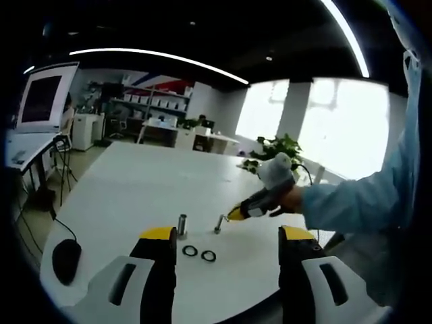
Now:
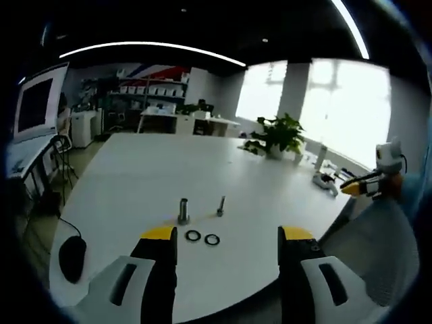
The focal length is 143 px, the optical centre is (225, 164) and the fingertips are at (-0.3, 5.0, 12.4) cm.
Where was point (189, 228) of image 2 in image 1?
[186, 243]
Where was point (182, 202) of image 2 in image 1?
[181, 218]
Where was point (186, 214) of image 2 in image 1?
[184, 229]
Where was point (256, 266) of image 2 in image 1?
[253, 282]
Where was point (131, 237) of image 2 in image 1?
[125, 246]
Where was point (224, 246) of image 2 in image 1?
[221, 263]
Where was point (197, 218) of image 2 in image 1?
[194, 234]
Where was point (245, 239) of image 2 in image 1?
[241, 257]
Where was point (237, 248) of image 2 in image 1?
[233, 266]
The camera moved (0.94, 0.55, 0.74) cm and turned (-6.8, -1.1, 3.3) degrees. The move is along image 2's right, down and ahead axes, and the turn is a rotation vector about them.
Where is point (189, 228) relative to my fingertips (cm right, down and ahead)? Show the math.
Match in image 1: (186, 243)
Lens distortion: too large to triangulate
Depth by eye: about 30.8 cm
Right of the camera: about -8.6 cm
Down from the camera: about 15.2 cm
Offset = (right, down, depth) - fingertips = (-8.6, 15.2, 30.8) - (-0.3, 5.0, 12.4) = (-8.3, 10.2, 18.4) cm
Is that point where the fingertips would close? no
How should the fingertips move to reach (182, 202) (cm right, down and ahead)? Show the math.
Match in image 1: (181, 218)
Lens distortion: small
Without the rotation = (181, 218) rotated by (6.8, 1.1, -3.3) degrees = (188, 201)
Parallax in x = 188 - 182 = 6 px, too small to triangulate
Depth by eye: about 30.0 cm
Right of the camera: about -9.6 cm
Down from the camera: about 8.5 cm
Offset = (right, down, depth) - fingertips = (-9.6, 8.5, 30.0) - (-0.3, 5.0, 12.4) = (-9.3, 3.5, 17.6) cm
Is that point where the fingertips would close? no
